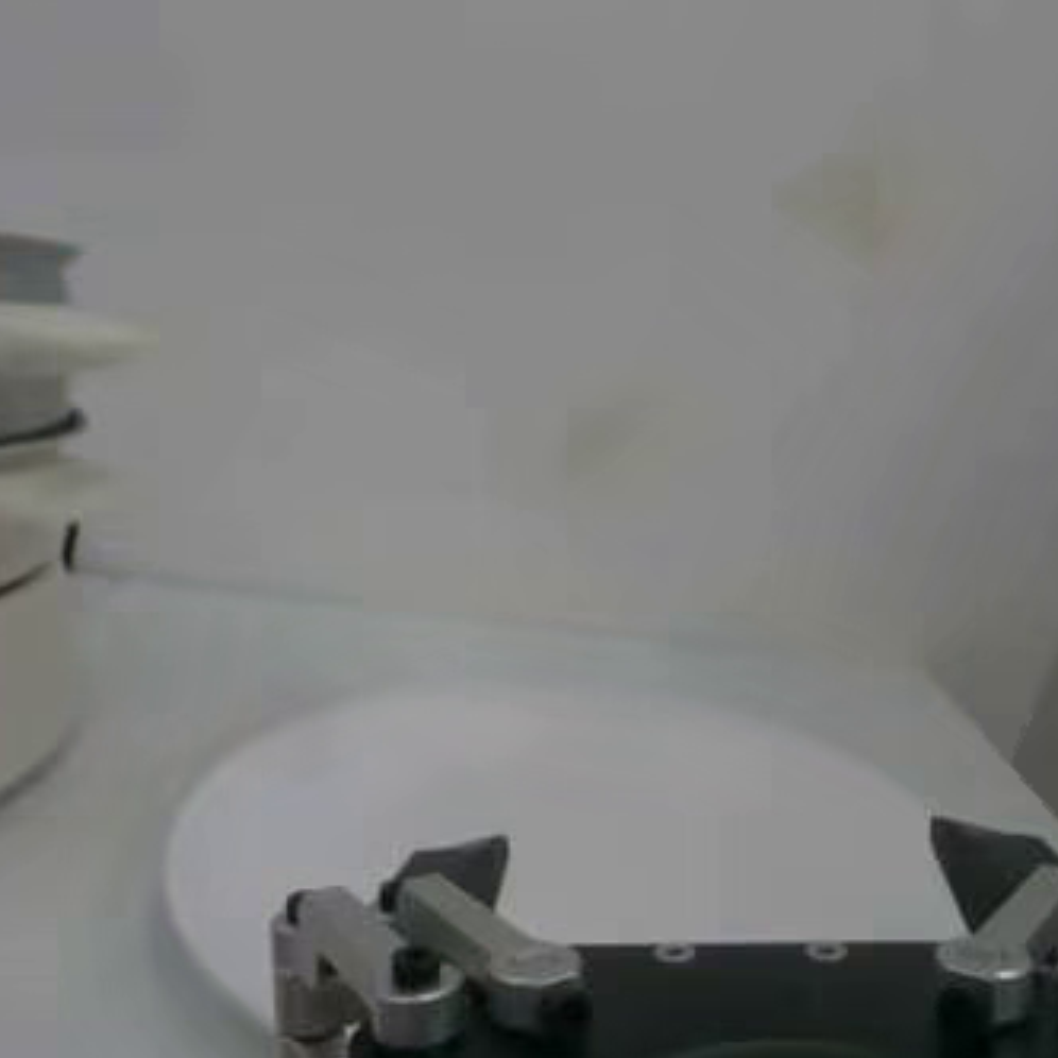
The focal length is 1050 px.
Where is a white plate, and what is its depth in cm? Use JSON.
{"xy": [702, 830], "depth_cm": 47.3}
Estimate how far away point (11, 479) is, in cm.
37.5
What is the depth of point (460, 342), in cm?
70.3
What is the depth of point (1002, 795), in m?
0.563
